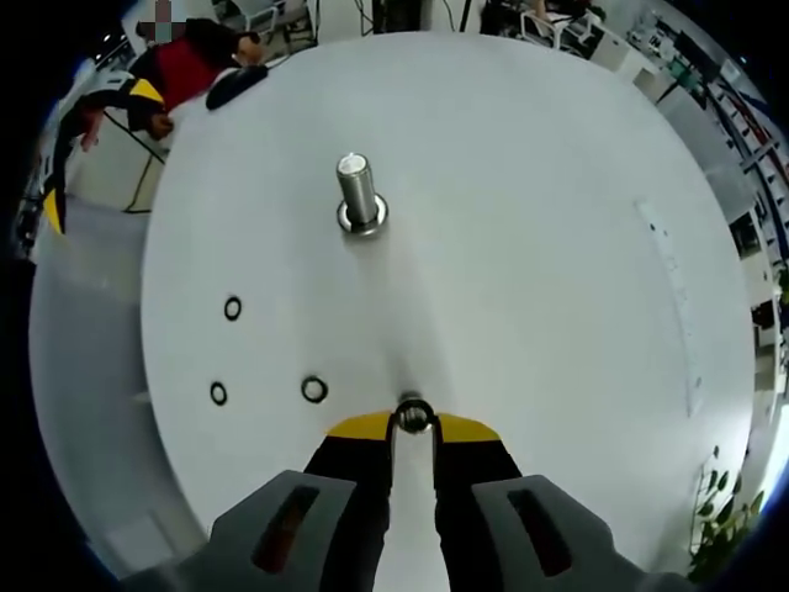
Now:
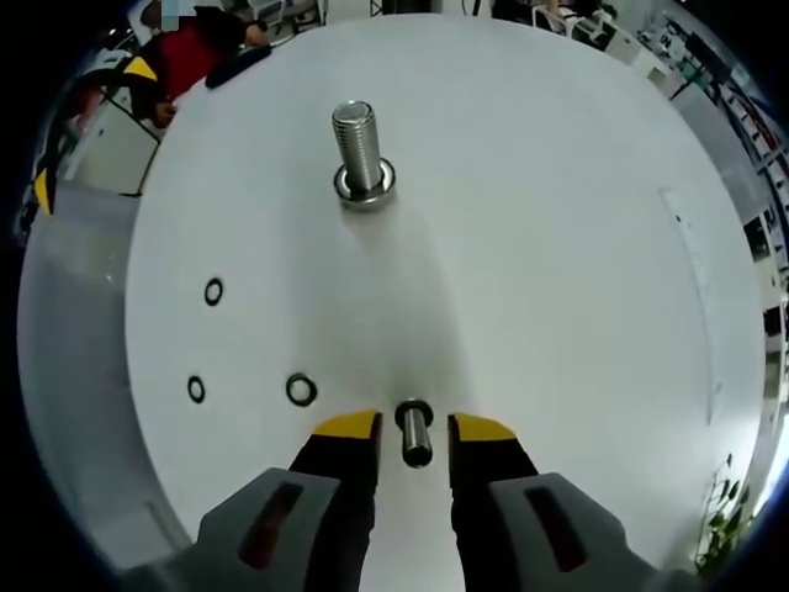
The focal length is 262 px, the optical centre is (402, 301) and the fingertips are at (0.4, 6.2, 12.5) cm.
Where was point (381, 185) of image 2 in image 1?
[376, 219]
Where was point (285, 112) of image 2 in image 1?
[286, 139]
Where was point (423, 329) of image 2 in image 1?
[415, 338]
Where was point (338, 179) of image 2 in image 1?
[340, 212]
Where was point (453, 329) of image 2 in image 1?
[440, 338]
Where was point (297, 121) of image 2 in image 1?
[298, 149]
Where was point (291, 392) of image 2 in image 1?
[306, 391]
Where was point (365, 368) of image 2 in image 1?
[367, 369]
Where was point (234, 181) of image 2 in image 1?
[243, 206]
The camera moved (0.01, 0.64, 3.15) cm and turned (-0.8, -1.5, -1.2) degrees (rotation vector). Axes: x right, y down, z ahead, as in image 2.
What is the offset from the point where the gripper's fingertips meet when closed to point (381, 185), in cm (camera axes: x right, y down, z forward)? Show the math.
Same point in image 1: (376, 219)
Lens distortion: too large to triangulate
Depth ≈ 13.5 cm
Right of the camera ≈ -1.2 cm
Down from the camera ≈ -6.4 cm
Offset = (right, down, depth) - fingertips = (-1.2, -6.4, 13.5) - (0.4, 6.2, 12.5) = (-1.6, -12.6, 1.0) cm
Is that point where the fingertips would close? no
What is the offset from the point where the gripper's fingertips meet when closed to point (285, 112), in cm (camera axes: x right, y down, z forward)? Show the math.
Same point in image 1: (286, 139)
Lens distortion: too large to triangulate
Depth ≈ 17.5 cm
Right of the camera ≈ -10.7 cm
Down from the camera ≈ -17.2 cm
Offset = (right, down, depth) - fingertips = (-10.7, -17.2, 17.5) - (0.4, 6.2, 12.5) = (-11.1, -23.4, 5.0) cm
Is that point where the fingertips would close? no
